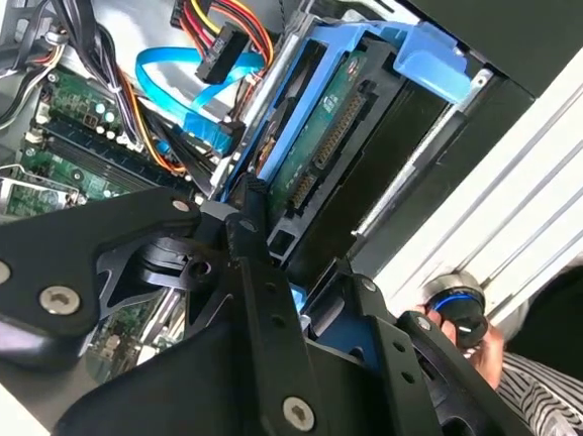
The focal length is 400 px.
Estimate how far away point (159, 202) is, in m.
0.105
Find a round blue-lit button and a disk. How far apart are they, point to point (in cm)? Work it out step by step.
Round blue-lit button: pixel (457, 307), depth: about 41.1 cm
Disk: pixel (329, 141), depth: about 12.2 cm
Offset in the image plane: about 20.9 cm
Depth offset = 41.1 - 12.2 = 28.9 cm
Total distance = sqrt(offset in the image plane^2 + depth offset^2) = sqrt(20.9^2 + 28.9^2) = 35.7 cm
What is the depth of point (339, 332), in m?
0.112
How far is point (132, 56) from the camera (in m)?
0.329
